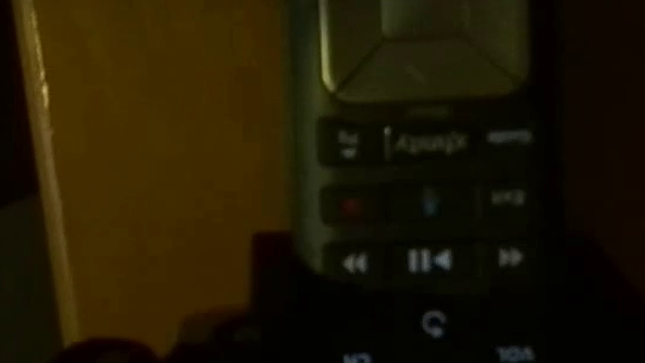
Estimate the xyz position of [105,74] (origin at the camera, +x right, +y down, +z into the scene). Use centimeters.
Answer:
(-4.6, -2.3, 18.0)

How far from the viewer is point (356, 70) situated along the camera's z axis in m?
0.144

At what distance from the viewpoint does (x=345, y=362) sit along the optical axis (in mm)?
146

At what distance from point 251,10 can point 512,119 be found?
0.063 meters

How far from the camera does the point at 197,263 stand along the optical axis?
0.186 m

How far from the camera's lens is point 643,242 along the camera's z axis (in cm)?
18.5

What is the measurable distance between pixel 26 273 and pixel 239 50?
0.278 metres

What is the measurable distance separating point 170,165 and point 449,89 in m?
0.067

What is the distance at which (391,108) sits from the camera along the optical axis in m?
0.144

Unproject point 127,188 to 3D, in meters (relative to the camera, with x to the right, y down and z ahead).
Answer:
(-0.042, 0.001, 0.183)

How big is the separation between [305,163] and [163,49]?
0.167ft

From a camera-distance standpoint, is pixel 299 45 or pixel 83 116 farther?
pixel 83 116

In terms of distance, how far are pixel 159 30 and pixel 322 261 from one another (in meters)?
0.065

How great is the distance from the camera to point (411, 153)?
0.474 feet

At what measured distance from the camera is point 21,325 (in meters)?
0.421

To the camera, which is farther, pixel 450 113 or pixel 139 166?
pixel 139 166

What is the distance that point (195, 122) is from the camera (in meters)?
0.182

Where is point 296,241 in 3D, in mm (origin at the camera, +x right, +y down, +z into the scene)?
(-5, 10, 149)

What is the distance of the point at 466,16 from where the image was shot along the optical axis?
5.60 inches

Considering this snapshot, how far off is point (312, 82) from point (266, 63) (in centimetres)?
3.8
